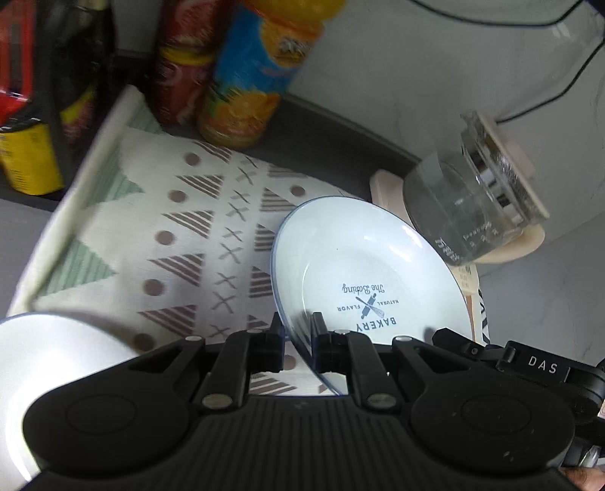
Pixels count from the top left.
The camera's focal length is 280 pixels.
Is it more than 0.4 m from the camera to the orange juice bottle @ (257, 76)?
=> no
In this image, which is closer: the spot at (121, 442) or the red bottle @ (182, 64)?
=> spot at (121, 442)
For this image, determine the depth of the patterned cloth @ (151, 242). Answer in m. Digits only.
=> 0.216
